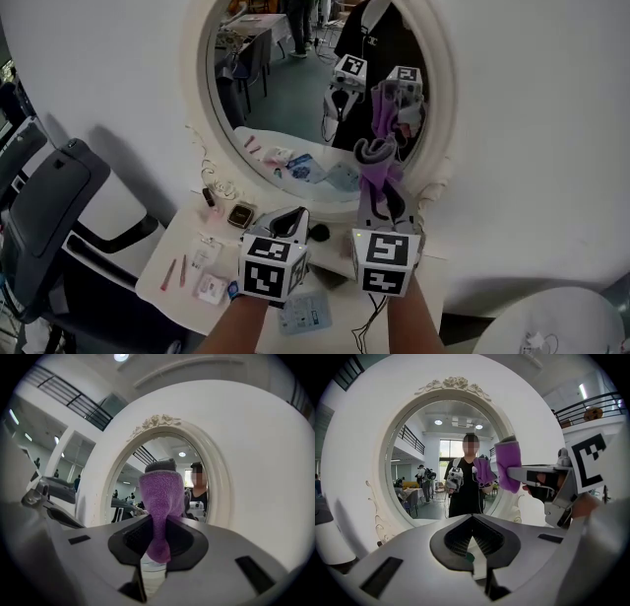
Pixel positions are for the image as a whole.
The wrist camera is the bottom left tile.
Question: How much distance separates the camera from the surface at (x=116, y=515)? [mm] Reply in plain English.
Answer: In camera coordinates, the surface at (x=116, y=515) has a depth of 820 mm.

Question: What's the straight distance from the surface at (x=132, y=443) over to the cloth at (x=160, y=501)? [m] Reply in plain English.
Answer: The distance of the surface at (x=132, y=443) from the cloth at (x=160, y=501) is about 0.378 m.

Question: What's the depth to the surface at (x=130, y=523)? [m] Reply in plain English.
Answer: Looking through the camera, the surface at (x=130, y=523) is about 0.074 m away.

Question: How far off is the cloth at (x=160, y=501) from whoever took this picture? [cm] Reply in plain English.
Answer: The camera is separated from the cloth at (x=160, y=501) by 9.6 cm.

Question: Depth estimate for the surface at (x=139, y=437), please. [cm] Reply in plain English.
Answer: In this image, the depth of the surface at (x=139, y=437) is roughly 35.1 cm.

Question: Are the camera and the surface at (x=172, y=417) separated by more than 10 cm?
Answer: Yes

